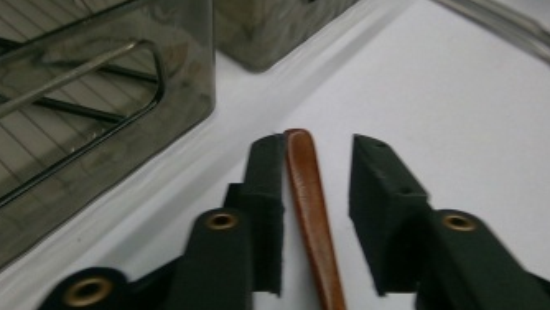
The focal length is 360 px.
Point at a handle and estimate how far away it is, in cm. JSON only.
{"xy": [316, 233], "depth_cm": 15.0}
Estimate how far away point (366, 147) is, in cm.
9.6
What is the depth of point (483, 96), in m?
0.226
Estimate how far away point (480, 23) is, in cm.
27.6
